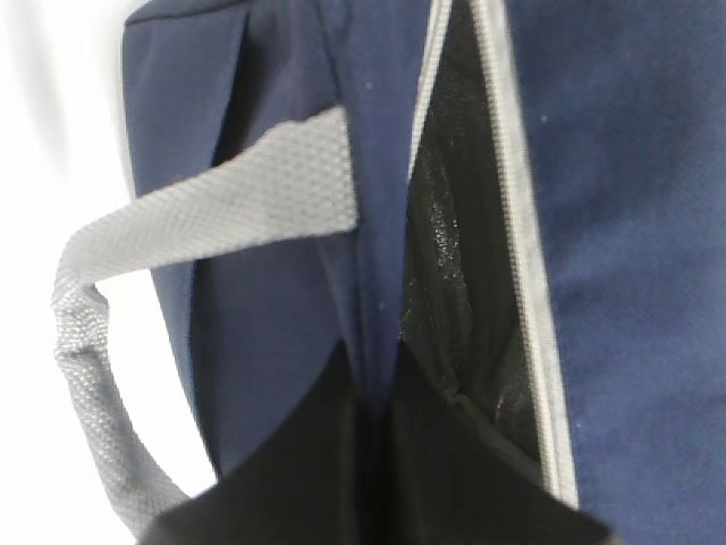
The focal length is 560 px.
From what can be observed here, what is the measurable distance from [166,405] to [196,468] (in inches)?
1.68

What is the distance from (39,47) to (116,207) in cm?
8.3

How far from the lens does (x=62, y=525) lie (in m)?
0.31

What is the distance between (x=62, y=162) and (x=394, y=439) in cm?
26.2

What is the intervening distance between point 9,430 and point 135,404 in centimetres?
6.1

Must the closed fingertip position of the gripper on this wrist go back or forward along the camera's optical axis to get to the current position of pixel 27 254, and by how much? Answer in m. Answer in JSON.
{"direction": "forward", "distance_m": 0.163}

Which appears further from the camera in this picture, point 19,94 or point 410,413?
point 19,94

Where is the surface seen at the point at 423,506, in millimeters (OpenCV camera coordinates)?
(7, 28, 62)

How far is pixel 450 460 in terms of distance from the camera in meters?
0.07

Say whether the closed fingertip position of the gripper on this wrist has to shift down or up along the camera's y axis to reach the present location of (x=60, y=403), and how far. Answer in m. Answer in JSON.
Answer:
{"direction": "down", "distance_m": 0.047}

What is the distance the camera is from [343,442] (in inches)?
3.08

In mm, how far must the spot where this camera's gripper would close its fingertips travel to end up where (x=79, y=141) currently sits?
235

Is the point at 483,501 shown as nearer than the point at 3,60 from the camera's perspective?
Yes

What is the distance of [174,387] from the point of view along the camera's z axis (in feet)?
1.03

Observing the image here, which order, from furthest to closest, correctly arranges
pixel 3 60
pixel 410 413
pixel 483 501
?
pixel 3 60 → pixel 410 413 → pixel 483 501

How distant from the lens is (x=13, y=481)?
29.7 cm

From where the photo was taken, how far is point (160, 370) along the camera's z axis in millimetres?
312

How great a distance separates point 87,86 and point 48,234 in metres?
0.08

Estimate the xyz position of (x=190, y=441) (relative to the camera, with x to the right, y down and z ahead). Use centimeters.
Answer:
(-9.9, 10.7, 32.2)

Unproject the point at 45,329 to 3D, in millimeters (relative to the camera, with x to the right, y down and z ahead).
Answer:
(-164, 39, 291)

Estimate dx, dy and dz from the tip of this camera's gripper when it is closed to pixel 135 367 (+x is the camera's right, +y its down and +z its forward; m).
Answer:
(-0.127, 0.030, 0.187)

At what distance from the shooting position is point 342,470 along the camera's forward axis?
0.07 m

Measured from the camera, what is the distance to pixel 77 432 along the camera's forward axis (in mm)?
303

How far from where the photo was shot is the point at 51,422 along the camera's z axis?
298 millimetres

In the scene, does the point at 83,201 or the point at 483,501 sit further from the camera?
the point at 83,201

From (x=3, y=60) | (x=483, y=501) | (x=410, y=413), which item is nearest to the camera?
(x=483, y=501)
